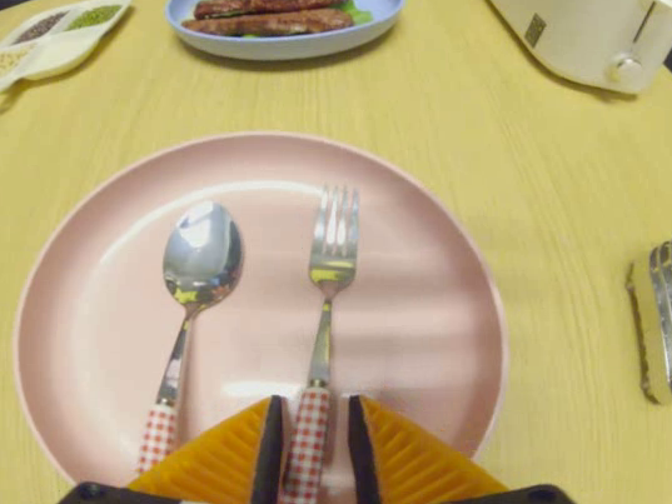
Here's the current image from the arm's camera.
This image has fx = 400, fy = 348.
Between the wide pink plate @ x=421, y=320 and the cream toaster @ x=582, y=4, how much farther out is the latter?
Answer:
29 mm
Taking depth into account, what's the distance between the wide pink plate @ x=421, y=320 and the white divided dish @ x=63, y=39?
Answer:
392 mm
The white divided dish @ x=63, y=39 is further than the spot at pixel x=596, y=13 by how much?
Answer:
56 mm
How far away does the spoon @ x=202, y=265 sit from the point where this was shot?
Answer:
168 mm
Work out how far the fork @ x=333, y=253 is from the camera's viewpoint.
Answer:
183 mm
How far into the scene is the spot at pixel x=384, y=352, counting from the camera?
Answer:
161 mm
